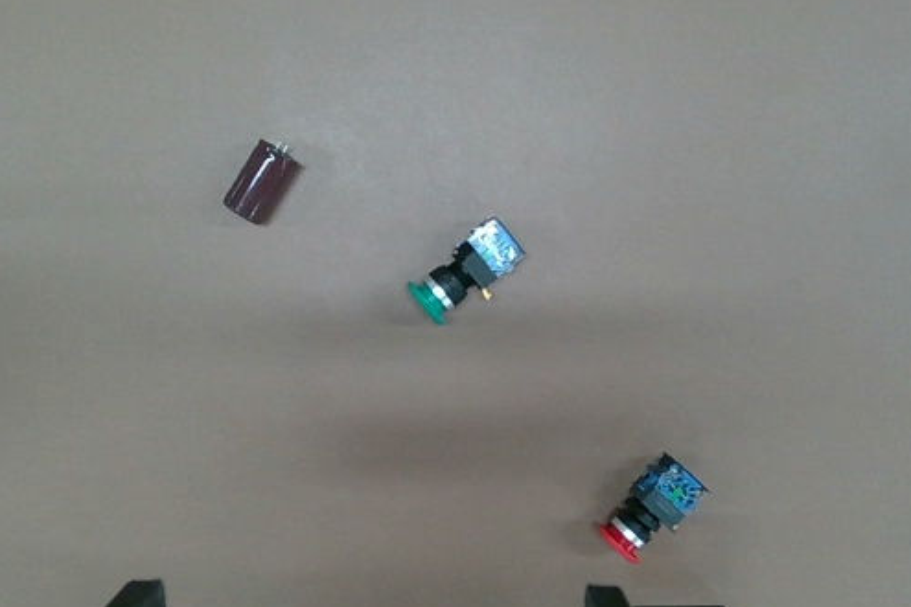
- length estimate for the dark maroon cylinder at (269, 171) (meters): 0.05
- the dark maroon cylinder at (269, 171) observed depth (meters): 0.47
- the dark maroon cylinder at (269, 171) width estimate (meters): 0.03
